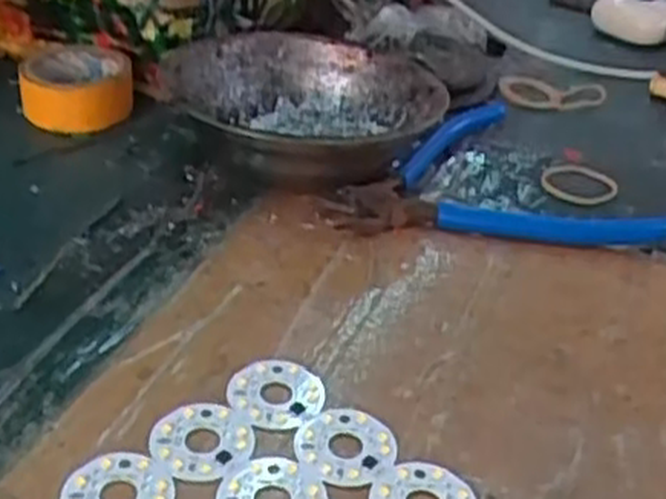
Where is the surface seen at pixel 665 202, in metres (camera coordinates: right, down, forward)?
(0.155, -0.022, 0.433)

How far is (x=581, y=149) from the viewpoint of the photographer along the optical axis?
46.6cm

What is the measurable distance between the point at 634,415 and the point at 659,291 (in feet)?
0.261

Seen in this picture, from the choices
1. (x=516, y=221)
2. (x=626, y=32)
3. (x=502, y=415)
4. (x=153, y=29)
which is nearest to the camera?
(x=502, y=415)

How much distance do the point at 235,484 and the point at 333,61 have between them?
0.262 meters

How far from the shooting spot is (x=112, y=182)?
41.1cm

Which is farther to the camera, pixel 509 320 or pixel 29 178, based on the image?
pixel 29 178

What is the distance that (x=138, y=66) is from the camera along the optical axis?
47.9 cm

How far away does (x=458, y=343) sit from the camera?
32.9 centimetres

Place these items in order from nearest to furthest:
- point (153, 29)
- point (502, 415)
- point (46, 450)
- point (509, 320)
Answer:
point (46, 450), point (502, 415), point (509, 320), point (153, 29)

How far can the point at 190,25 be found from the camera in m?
0.463

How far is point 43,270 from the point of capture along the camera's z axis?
1.160 ft

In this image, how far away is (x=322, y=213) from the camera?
393 millimetres

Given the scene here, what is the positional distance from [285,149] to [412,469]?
0.147m

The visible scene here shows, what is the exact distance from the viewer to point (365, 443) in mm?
284

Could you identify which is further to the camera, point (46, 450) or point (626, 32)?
point (626, 32)

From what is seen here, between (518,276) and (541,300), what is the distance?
0.017m

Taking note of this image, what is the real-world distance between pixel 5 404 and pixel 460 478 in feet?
0.473

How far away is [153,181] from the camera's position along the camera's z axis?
414 mm

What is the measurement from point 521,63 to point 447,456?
12.56 inches

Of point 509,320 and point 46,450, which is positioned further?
point 509,320

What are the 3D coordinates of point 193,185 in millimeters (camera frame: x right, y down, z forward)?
(-62, -28, 415)

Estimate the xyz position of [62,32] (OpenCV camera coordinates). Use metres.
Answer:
(-0.143, -0.115, 0.489)
